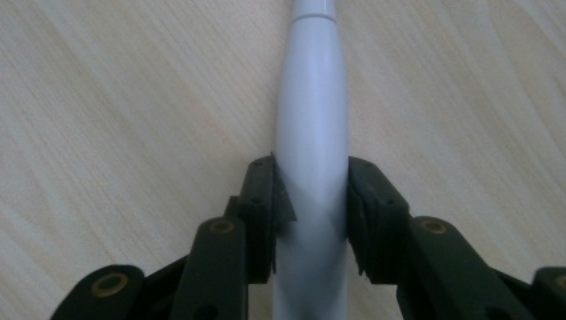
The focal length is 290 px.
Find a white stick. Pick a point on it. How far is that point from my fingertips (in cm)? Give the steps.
Where the fingertips would meet: pixel (305, 176), depth ≈ 11.2 cm
White stick: pixel (311, 152), depth ≈ 8.4 cm
Ahead = object depth - fingertip depth = 8.4 - 11.2 = -2.8 cm
Right of the fingertips ≈ 0.0 cm
Down from the fingertips ≈ -0.9 cm
Total distance = √(ahead² + right² + down²) = √((-2.8)² + 0.0² + (-0.9)²) = 2.9 cm
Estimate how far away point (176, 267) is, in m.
0.067
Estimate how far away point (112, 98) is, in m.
0.112
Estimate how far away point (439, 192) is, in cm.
11.9
